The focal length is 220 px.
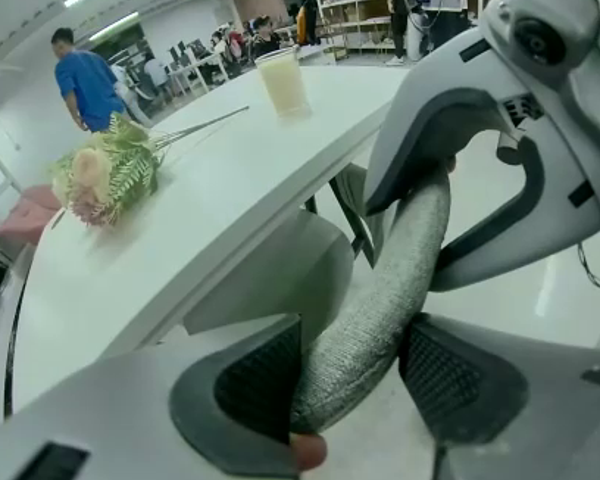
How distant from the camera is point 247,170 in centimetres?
22.5

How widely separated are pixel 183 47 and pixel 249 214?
216.35 inches

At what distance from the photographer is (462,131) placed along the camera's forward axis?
0.308 feet

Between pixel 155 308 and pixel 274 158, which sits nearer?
pixel 155 308

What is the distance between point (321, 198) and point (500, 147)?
3.902 ft

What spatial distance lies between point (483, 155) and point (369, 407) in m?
1.48

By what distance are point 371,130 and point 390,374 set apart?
2.627ft

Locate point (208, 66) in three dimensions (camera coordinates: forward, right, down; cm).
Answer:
(367.8, -206.3, -341.2)

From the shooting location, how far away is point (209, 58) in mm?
3406

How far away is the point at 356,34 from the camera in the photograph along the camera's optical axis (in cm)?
281.0

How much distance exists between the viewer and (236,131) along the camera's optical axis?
298mm

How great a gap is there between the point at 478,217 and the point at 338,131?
1.04m

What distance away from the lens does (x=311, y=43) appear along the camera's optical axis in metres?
2.92

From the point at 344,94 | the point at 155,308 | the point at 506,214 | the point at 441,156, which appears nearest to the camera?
the point at 506,214

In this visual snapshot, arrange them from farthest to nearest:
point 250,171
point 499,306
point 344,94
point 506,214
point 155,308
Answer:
point 499,306 > point 344,94 > point 250,171 > point 155,308 > point 506,214

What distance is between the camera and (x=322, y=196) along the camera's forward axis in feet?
4.24

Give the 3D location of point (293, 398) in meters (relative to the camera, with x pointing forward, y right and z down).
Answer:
(0.081, -0.005, 0.062)

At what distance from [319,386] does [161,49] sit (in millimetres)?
6229

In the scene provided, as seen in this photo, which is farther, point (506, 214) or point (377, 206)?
point (377, 206)

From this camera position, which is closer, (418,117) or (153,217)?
(418,117)

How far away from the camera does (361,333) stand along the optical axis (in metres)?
0.08

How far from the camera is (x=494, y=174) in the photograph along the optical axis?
0.93 metres

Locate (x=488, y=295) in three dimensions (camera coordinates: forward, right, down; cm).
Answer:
(68.1, 72.6, 25.1)
